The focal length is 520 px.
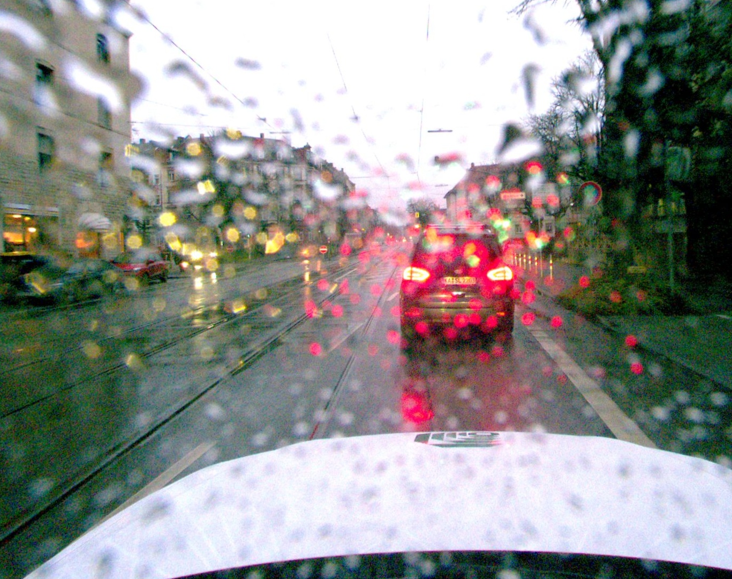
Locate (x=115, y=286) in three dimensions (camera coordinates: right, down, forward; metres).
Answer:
(-9.20, -0.24, 21.71)

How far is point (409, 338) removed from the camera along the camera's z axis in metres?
7.69

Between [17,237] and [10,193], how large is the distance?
9.52 m

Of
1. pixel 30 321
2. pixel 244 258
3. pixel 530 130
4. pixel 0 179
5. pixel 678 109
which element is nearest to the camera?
pixel 678 109

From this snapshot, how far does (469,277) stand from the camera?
7.55 metres

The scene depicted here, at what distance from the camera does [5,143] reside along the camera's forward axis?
25.7 m

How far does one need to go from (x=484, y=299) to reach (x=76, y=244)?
28916 millimetres

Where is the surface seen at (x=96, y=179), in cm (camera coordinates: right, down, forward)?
(-1508, -641, 3243)

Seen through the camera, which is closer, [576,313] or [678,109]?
[576,313]

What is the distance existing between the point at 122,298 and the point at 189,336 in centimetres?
1638

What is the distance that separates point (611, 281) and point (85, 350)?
9702 mm

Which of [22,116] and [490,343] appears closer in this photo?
[490,343]

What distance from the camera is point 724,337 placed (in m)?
6.99

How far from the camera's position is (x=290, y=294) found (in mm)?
43752

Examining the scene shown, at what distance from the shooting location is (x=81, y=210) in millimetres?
31108

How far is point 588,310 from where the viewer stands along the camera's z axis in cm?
1008

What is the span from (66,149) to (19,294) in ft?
47.9

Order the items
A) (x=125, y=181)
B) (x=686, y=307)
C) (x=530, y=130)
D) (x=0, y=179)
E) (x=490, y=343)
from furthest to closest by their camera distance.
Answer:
(x=530, y=130) → (x=125, y=181) → (x=0, y=179) → (x=686, y=307) → (x=490, y=343)

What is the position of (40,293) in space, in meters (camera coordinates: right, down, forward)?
(-9.94, 0.00, 18.40)

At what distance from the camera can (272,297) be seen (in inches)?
627

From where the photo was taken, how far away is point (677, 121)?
14.1 meters

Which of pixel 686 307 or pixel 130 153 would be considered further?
pixel 130 153

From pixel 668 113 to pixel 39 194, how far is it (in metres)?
28.3
